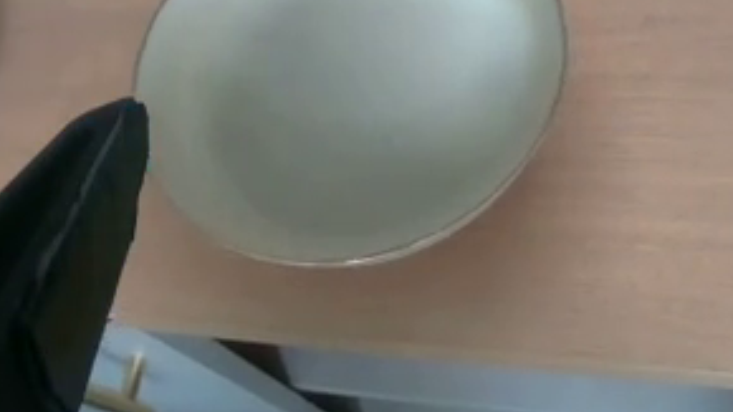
| front-most of the spot at x=120, y=362, the smaller shallow cream bowl located at x=355, y=69 | smaller shallow cream bowl located at x=355, y=69 |
| depth order the spot at x=400, y=127 vs the spot at x=314, y=380 - farther | spot at x=314, y=380 |
| straight-line distance the spot at x=261, y=180 to the smaller shallow cream bowl located at x=355, y=69 (mm) | 52 |
| distance camera to the spot at x=350, y=195 (mm) | 268 |
| the spot at x=261, y=180 depth from viewpoint (mm) | 274 |
| the spot at x=380, y=269 → the spot at x=120, y=362 length (mm) | 244 |
